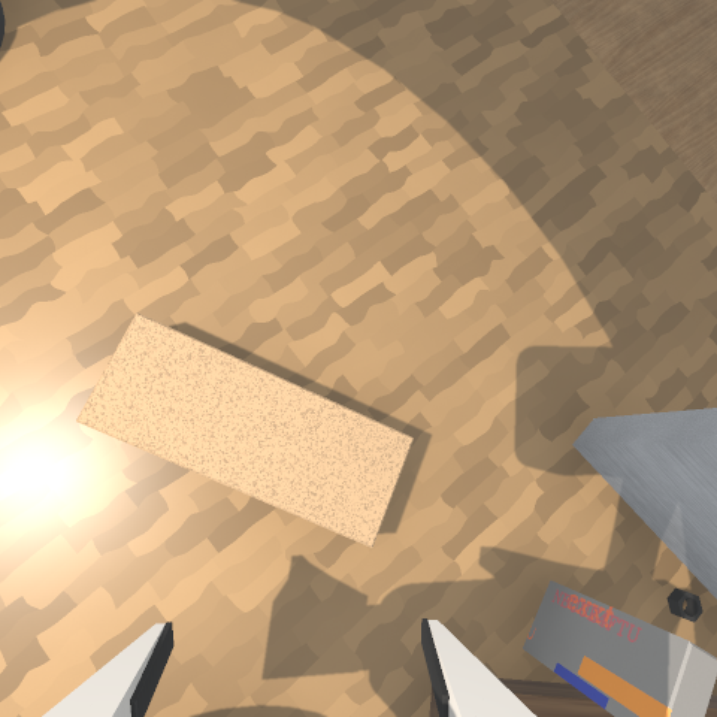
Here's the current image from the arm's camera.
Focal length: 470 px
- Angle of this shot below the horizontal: 73 deg
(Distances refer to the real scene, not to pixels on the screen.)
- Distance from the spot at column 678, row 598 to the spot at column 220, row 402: 24.7 centimetres
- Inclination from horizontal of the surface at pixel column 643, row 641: 90 deg
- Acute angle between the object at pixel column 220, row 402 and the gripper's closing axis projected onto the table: 24 deg
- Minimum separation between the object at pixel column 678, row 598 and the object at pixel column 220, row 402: 16.4 centimetres
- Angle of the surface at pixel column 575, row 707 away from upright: 88 deg
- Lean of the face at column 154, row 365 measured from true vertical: 90 deg
